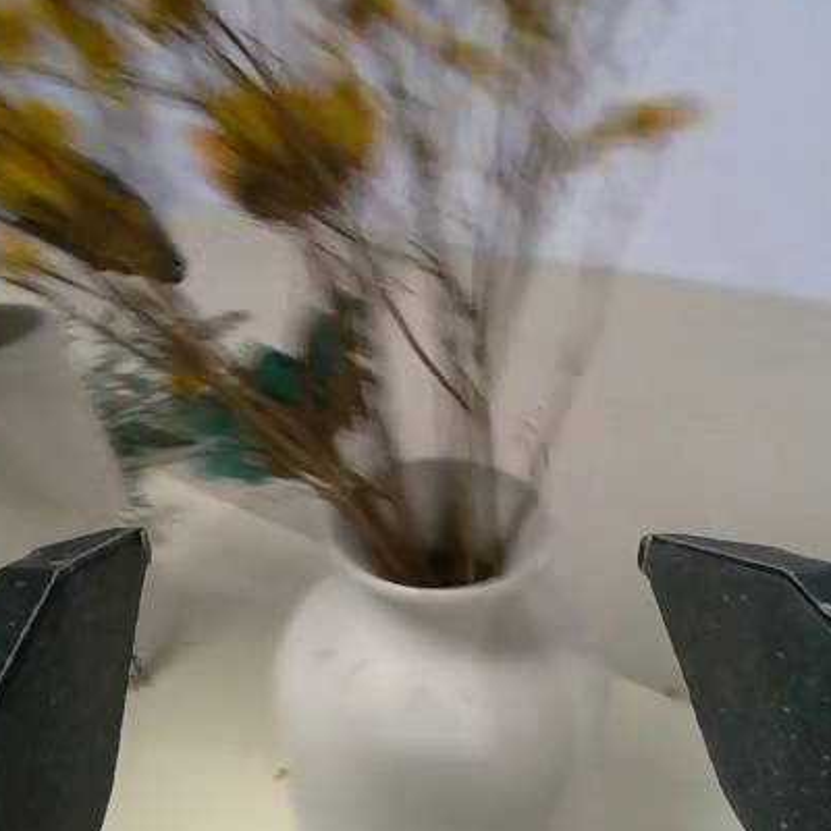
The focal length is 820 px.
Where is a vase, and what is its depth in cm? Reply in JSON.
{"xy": [437, 713], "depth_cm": 18.0}
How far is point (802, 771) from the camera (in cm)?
7.3
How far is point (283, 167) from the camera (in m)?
0.138
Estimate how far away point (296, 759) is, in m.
0.205
